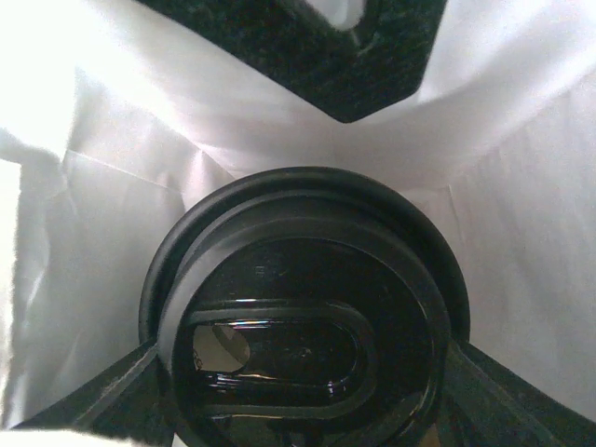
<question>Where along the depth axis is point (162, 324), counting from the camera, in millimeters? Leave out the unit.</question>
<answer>82</answer>
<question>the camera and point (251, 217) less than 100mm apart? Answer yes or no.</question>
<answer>yes</answer>
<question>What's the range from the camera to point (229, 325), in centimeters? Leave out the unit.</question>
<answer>8.3</answer>
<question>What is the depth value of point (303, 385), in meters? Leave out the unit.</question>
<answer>0.087</answer>
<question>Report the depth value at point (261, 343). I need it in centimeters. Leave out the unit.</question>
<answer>8.5</answer>
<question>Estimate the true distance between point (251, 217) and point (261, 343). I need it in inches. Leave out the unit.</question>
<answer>1.2</answer>
